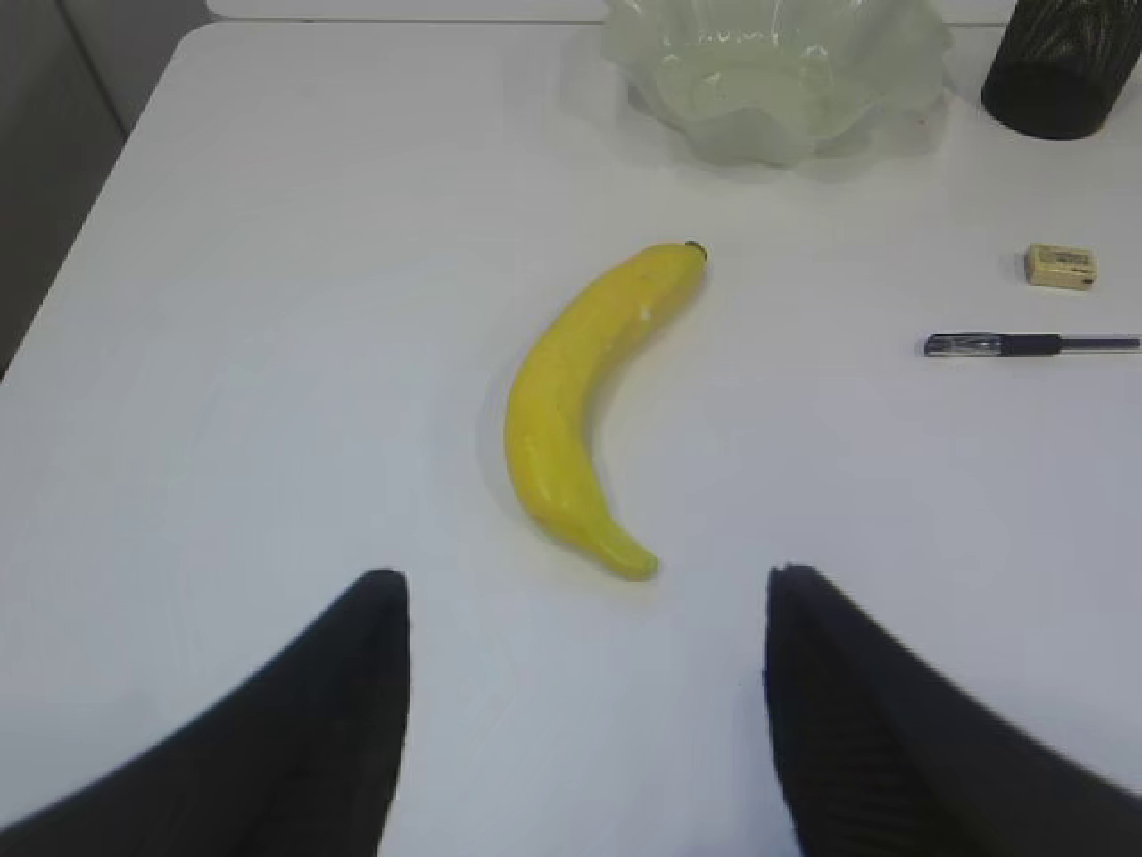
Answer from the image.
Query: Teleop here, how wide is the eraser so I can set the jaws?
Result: About 24 mm
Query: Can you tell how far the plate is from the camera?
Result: About 608 mm
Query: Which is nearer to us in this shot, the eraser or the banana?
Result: The banana
